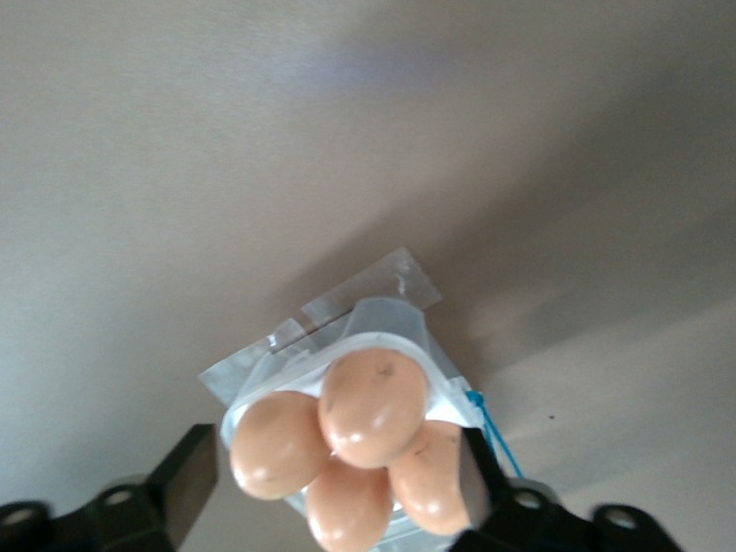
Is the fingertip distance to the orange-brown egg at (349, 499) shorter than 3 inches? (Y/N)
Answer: Y.
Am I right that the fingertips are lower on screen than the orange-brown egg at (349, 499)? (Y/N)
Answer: N.
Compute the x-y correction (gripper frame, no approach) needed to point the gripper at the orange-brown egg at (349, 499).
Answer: Right: 0.1 inches; down: 1.1 inches.
